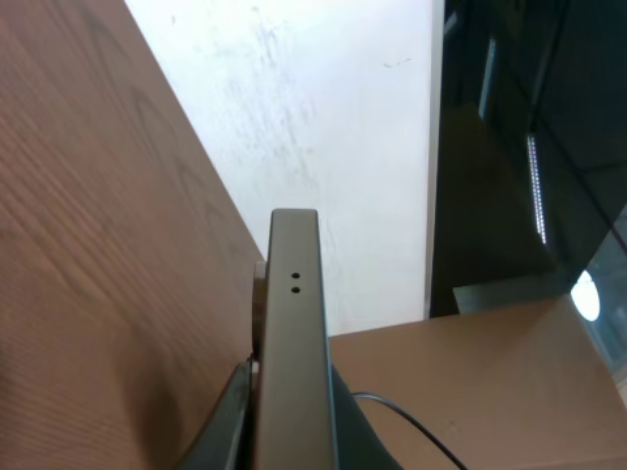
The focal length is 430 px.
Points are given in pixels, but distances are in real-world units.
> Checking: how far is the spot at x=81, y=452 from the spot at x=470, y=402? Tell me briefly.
approx 40.1 inches
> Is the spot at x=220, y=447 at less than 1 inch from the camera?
no
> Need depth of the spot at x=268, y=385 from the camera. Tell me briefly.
Close to 3.0 inches.
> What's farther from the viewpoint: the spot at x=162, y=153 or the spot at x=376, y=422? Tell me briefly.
The spot at x=376, y=422 is more distant.
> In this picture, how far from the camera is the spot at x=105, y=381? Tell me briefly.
About 12.8 inches from the camera.
